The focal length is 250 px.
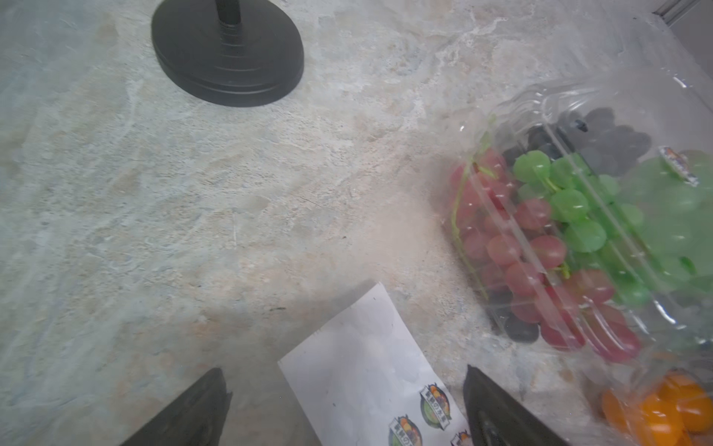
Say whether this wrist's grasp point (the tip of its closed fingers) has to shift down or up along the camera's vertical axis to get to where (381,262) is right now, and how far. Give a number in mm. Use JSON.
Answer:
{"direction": "up", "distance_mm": 32}

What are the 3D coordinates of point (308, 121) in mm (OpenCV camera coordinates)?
(-31, -83, 197)

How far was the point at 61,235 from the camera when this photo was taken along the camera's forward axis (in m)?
0.132

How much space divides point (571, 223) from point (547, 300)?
4.8cm

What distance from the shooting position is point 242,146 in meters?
0.176

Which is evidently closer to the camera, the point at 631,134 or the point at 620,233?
the point at 620,233

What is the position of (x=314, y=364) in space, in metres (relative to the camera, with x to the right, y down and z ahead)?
(-0.017, 0.067, 0.137)

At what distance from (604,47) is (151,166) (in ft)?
2.020

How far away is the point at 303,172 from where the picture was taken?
0.180 m

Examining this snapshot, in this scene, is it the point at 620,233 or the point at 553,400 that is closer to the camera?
the point at 620,233

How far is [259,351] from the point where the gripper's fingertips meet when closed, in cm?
6.1

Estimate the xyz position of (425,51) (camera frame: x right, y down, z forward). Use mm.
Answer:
(85, -185, 269)

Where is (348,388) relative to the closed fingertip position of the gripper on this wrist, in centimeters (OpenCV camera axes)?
(0.1, 2.9, 4.1)

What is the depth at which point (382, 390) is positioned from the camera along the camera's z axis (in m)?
0.140

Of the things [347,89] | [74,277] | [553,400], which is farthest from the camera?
[347,89]

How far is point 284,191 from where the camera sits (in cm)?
17.1

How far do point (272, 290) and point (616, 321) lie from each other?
0.590ft

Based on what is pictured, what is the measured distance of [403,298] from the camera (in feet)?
0.532

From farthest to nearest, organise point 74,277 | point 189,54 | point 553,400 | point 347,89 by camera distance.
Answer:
point 347,89, point 189,54, point 553,400, point 74,277

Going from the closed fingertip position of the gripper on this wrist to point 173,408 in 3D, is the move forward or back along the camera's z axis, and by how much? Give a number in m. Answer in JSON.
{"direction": "back", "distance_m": 0.023}

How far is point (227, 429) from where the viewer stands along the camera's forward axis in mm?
119

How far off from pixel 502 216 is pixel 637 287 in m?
0.072

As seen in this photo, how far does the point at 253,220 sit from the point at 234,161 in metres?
0.044

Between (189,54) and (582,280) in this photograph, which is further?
(189,54)

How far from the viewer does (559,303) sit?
0.420 ft

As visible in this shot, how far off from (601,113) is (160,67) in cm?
33.3

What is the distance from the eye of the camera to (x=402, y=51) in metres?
0.259
